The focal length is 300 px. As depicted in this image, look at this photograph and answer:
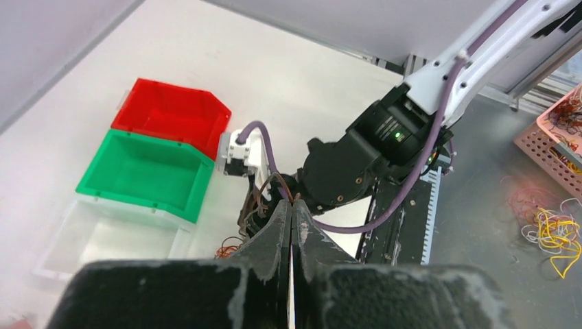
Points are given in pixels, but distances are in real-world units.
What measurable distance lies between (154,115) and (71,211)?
0.252 m

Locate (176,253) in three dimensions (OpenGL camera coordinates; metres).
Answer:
(-0.189, -0.140, -0.469)

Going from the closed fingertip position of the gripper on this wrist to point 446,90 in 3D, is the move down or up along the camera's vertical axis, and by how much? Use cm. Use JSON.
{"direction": "up", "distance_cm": 9.2}

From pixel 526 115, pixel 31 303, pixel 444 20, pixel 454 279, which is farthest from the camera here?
pixel 526 115

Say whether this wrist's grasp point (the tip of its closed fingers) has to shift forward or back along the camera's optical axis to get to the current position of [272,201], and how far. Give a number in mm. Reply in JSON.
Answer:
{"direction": "forward", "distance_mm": 167}

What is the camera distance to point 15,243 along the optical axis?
1.559ft

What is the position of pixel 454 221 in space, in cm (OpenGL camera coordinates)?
(32.3, -11.5, -59.9)

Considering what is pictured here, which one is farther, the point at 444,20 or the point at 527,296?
the point at 444,20

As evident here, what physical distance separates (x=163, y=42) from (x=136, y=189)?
38.4cm

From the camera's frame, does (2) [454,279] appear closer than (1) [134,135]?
Yes

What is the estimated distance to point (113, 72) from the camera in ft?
2.137

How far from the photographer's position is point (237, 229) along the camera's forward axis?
21.01 inches

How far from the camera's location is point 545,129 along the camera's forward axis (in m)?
0.634

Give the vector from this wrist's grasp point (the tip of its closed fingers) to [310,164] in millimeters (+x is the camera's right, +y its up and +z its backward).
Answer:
(15, 20, -120)

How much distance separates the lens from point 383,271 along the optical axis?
0.033 meters

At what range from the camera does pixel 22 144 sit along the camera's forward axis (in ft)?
1.810

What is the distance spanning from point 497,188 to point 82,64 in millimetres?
962

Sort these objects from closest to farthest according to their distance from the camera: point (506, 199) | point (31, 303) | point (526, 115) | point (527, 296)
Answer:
point (31, 303) → point (527, 296) → point (506, 199) → point (526, 115)

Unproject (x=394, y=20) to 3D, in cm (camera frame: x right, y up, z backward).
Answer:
(25.1, 36.8, -75.0)

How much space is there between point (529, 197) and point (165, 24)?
95.1 cm

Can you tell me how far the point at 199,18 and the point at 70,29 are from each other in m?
0.284

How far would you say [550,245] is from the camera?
23.62 inches

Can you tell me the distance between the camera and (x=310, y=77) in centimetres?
72.5

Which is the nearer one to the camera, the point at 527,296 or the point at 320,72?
the point at 527,296

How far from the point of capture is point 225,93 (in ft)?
2.186

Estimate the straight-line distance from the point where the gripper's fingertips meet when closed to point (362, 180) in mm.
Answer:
124

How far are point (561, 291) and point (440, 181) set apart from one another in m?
0.293
